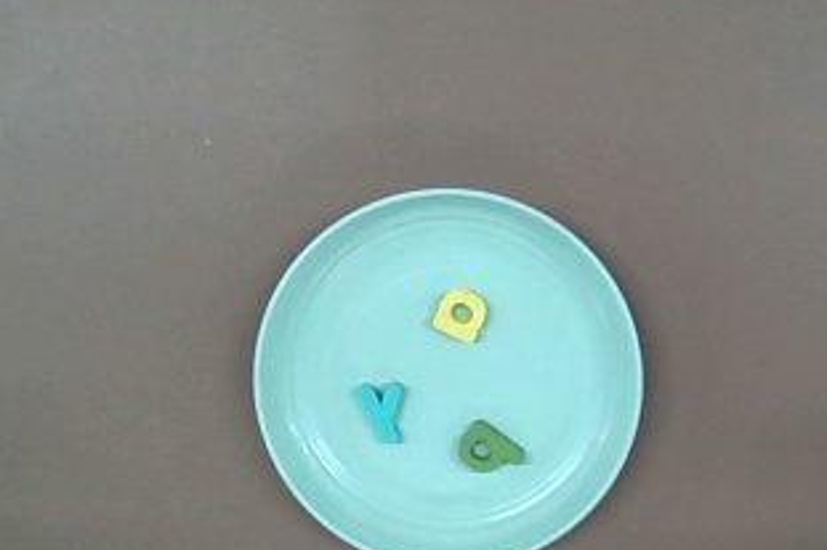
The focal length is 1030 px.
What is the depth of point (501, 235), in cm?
52.7
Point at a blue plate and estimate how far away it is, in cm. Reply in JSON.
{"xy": [440, 498], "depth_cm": 55.7}
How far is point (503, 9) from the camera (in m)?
0.520
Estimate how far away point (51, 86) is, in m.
0.534
